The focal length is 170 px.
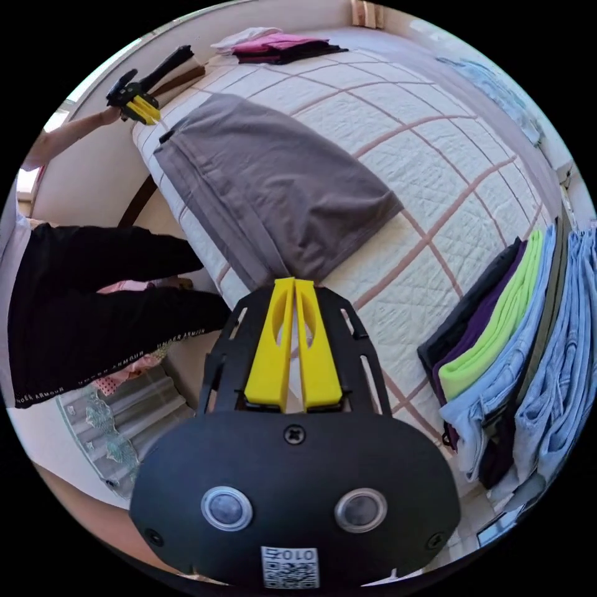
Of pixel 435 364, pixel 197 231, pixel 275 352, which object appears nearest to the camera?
pixel 275 352

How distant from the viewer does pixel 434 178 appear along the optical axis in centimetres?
17.8

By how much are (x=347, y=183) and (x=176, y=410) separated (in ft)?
4.186

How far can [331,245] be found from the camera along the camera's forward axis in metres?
0.197

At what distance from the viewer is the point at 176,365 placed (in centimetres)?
91.8

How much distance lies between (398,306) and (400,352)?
0.064 m

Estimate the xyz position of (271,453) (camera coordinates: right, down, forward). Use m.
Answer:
(-0.008, 0.044, 0.040)

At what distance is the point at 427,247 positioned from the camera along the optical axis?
19.4 cm

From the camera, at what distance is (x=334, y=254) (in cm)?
20.1

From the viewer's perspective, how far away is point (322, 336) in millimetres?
83

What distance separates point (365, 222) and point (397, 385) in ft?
0.732

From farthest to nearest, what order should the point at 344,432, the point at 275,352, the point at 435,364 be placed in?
the point at 435,364 → the point at 275,352 → the point at 344,432

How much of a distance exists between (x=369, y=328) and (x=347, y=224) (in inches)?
5.16

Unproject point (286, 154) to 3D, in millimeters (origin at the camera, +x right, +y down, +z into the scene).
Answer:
(-19, -221, 199)

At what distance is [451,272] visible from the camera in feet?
0.627

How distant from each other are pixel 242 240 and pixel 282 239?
0.189ft

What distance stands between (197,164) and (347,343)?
1.197 ft

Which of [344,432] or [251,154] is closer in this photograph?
[344,432]

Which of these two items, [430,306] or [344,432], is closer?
[344,432]

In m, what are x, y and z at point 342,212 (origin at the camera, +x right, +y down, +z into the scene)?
(0.050, -0.109, 0.184)

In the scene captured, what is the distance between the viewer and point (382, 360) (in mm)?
211

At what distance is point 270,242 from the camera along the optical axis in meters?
0.201

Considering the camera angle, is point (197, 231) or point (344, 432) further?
point (197, 231)
